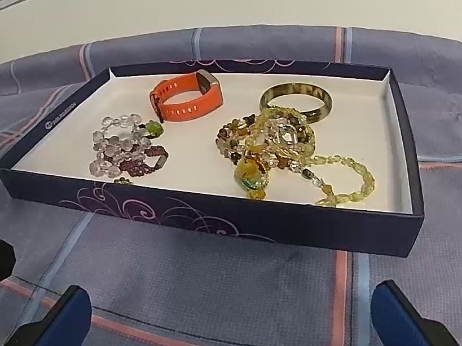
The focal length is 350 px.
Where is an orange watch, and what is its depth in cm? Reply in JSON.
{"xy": [200, 82], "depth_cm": 31.9}
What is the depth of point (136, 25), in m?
0.403
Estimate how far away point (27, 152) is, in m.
0.261
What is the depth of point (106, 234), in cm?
20.5
